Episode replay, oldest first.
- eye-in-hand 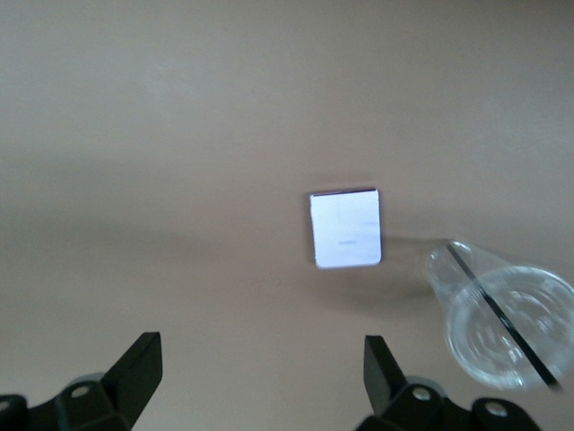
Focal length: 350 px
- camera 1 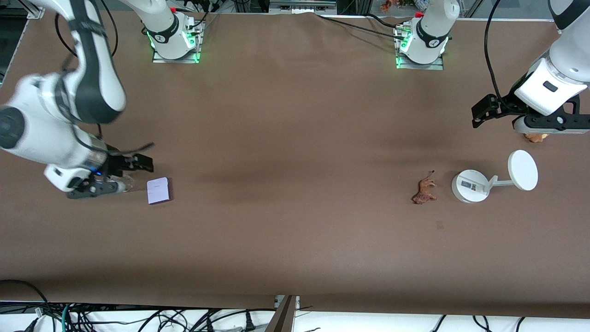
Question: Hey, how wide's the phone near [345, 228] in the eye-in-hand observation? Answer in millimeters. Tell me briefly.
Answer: Around 77 millimeters, I'd say.

